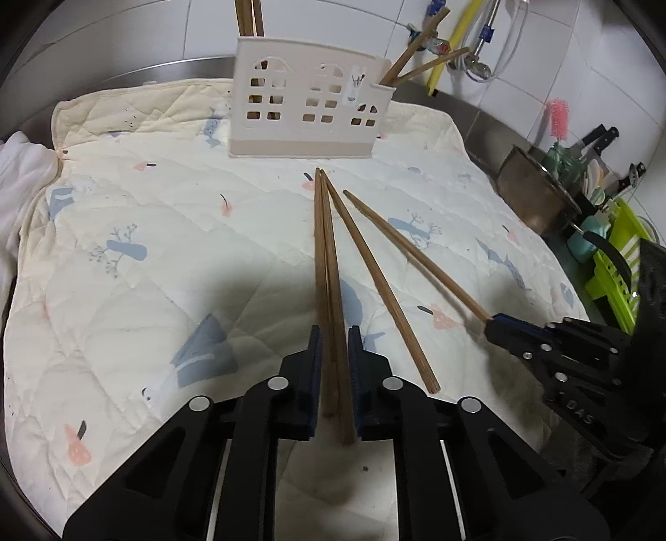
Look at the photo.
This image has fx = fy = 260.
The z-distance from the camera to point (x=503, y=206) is 361mm.
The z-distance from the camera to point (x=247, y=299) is 158mm.
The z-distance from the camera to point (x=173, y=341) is 127mm.
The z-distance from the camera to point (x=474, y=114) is 483mm.
